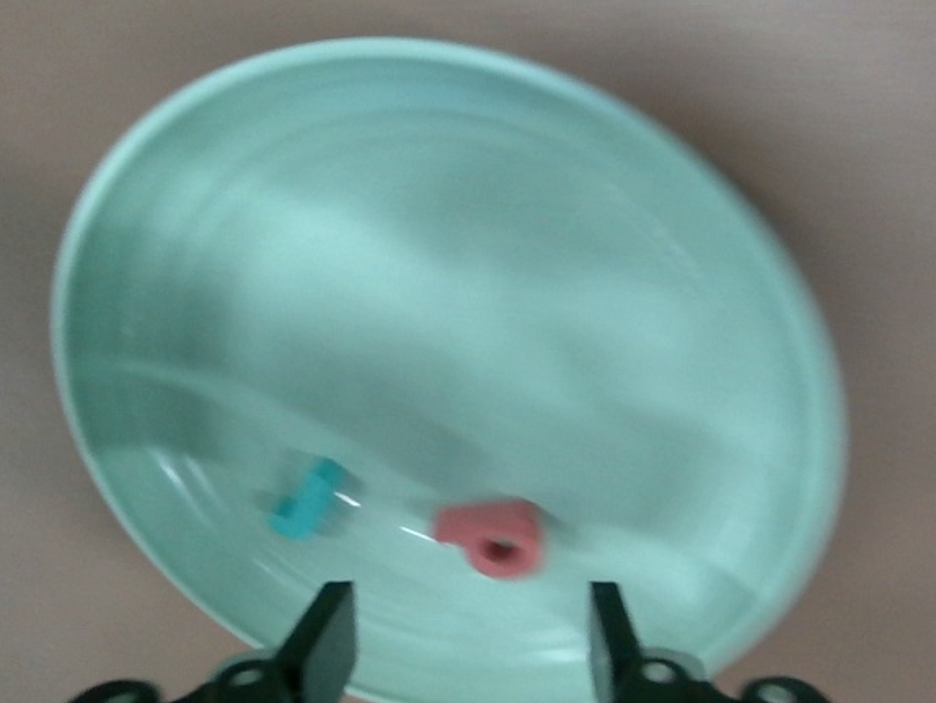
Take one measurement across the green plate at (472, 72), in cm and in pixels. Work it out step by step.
Actual span ~ 21.0 cm
Opposite edges: (83, 193), (814, 565)
Span in the image = sqrt((814 - 83)**2 + (565 - 193)**2) = 820 px
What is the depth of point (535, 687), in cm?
19.8
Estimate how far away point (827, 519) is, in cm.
17.7
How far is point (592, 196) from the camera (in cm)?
13.8
